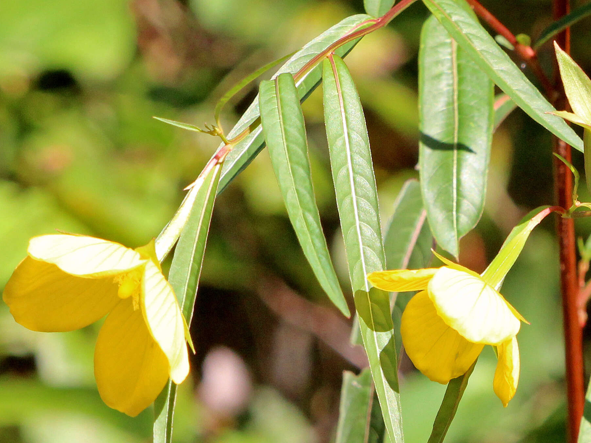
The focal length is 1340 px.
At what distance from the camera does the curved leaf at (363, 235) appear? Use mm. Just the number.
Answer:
175
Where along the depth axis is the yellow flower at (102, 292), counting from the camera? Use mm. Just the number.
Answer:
187
